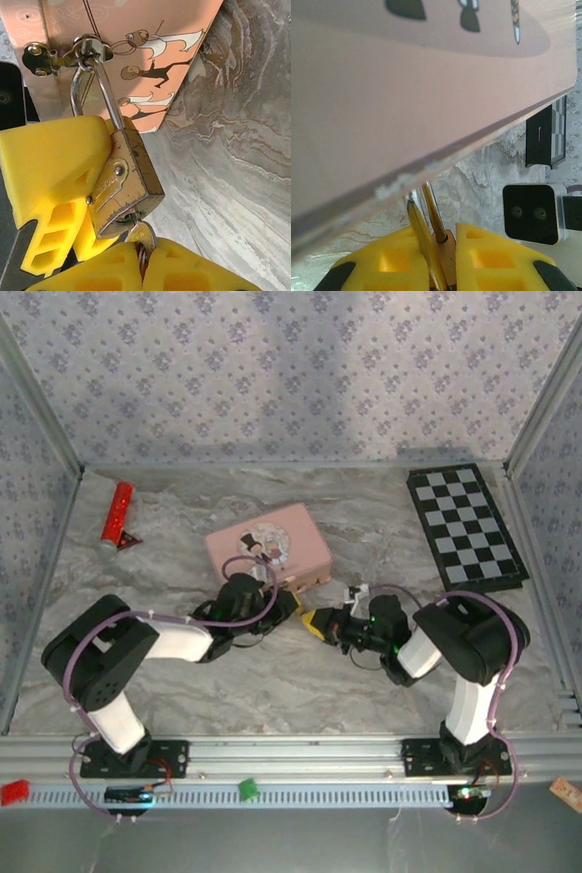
Operator: Estimate the distance between the fingertips and the pink picture tin located at 114,4. [centimetres]
Robot: 8.5
Operator: Are my finger tips less than 5 centimetres off from the small brass padlock located at 124,177? Yes or no?
Robot: Yes
Operator: Say whether the key located at 141,236 is less than 2.3 centimetres from the pincer tips. Yes or no?
Robot: Yes
